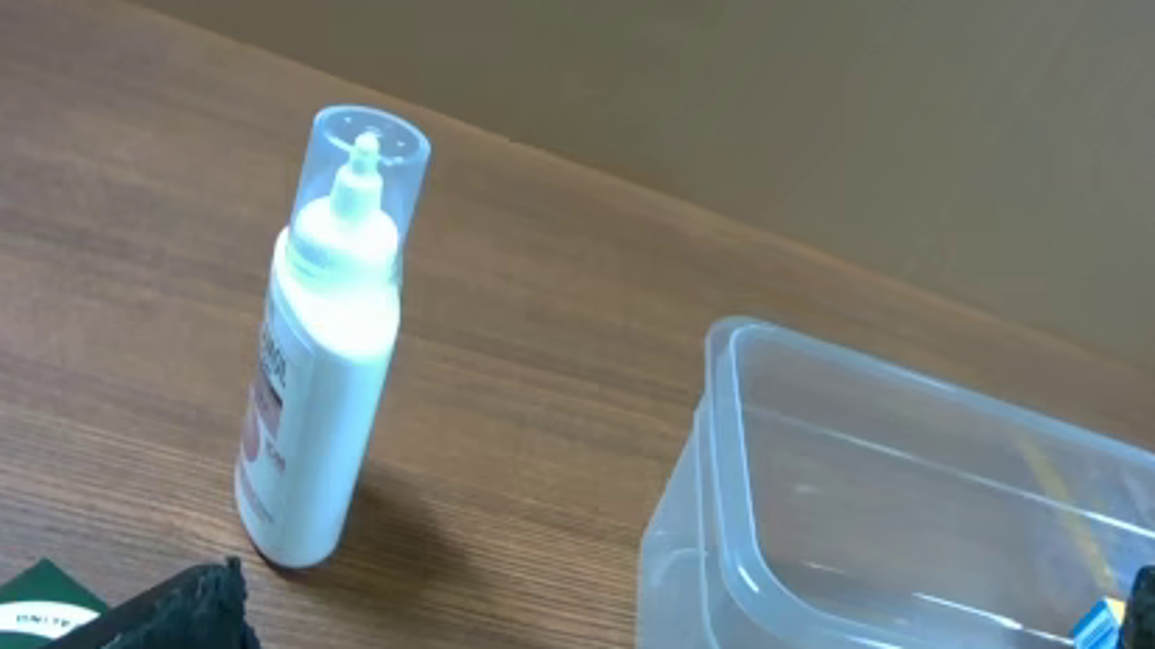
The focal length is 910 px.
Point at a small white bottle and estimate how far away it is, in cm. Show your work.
Location: (331, 325)
Opposite edges: (263, 326), (393, 349)
Apparent size = sqrt((393 - 263)**2 + (349 - 326)**2) = 132 px
Actual size ~ 3.4 cm
Distance from the camera = focal length * actual size / apparent size = 910 * 3.4 / 132 = 23.4 cm
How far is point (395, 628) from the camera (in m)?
0.278
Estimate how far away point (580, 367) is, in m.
0.428
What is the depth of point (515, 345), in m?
0.422
